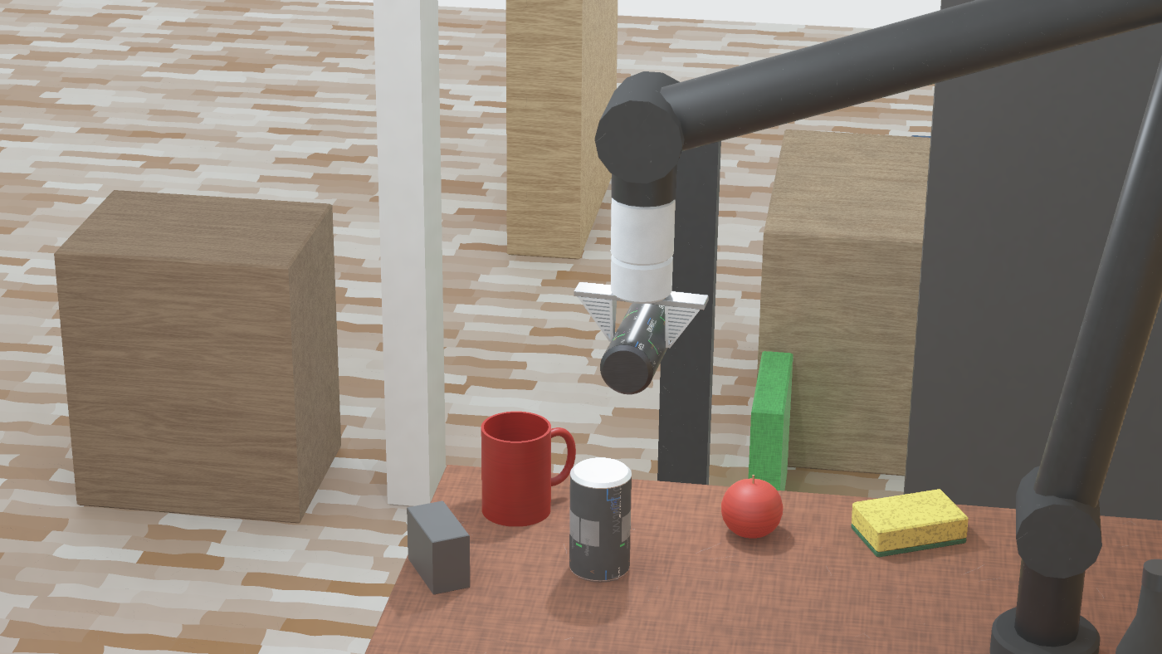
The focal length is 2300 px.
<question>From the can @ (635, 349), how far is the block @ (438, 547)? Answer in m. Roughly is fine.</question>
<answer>0.4 meters</answer>
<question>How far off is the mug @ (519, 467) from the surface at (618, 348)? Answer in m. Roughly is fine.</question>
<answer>0.4 meters</answer>
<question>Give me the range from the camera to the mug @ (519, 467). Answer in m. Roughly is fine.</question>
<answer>2.6 meters</answer>
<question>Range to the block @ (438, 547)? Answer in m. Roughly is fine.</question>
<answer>2.4 meters</answer>
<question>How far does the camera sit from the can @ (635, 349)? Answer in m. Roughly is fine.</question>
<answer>2.2 meters</answer>
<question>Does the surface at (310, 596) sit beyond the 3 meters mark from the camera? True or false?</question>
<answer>true</answer>
